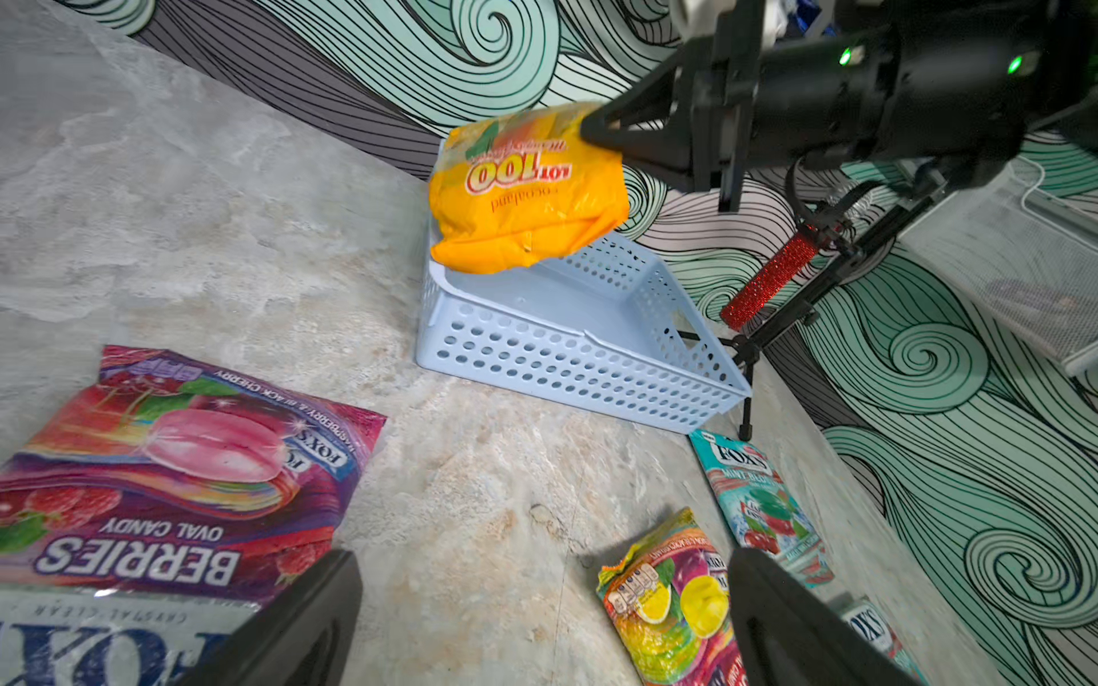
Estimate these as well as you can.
### The yellow bag width, in millimeters?
135 millimeters

### Please compute the straight-line distance between the yellow bag seen at x=528, y=191 and the light blue basket seen at x=566, y=330. Report lengths in millimeters.
99 millimeters

### The yellow bag or the light blue basket, which one's closer?
the yellow bag

